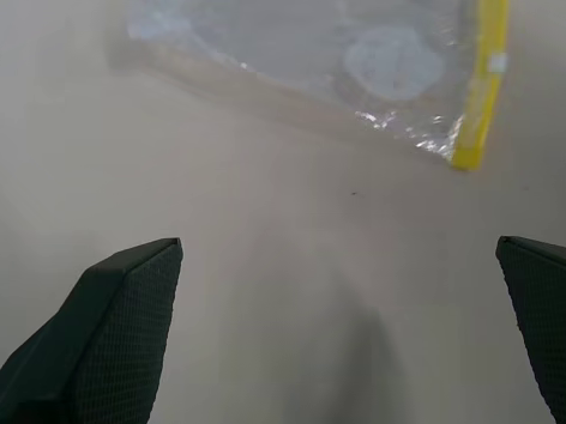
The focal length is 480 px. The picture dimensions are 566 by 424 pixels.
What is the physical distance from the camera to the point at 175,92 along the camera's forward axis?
165 millimetres

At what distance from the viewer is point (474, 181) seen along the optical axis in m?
0.151

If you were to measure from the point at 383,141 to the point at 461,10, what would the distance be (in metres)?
0.087

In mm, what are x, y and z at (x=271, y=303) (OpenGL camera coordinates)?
(-3, -24, -124)

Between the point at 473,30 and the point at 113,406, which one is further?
the point at 473,30

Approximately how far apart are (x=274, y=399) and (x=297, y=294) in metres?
0.027

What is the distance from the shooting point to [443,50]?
186 mm

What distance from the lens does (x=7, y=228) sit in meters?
0.130

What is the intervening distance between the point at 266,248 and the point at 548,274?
2.83 inches

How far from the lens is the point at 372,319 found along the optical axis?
12.3cm

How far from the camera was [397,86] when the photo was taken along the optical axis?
0.172 metres

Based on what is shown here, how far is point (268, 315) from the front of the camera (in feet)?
0.401

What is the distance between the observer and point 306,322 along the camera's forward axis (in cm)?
12.4

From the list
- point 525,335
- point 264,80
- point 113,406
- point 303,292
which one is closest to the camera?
point 113,406

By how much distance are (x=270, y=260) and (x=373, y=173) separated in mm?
48

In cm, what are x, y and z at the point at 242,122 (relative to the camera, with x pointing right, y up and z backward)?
(-1.3, 3.0, -15.9)

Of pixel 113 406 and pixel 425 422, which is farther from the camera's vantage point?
pixel 425 422
